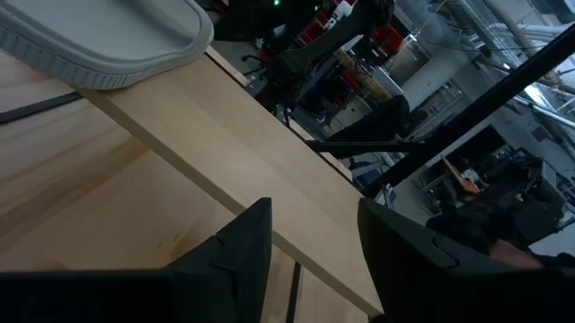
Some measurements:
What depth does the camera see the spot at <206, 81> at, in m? 0.323 m
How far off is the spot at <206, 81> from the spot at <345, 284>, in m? 0.253 m
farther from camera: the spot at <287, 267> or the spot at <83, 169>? the spot at <287, 267>
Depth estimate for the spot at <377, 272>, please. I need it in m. 0.088 m
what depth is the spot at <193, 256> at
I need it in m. 0.065 m
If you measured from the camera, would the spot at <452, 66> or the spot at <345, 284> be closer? the spot at <345, 284>
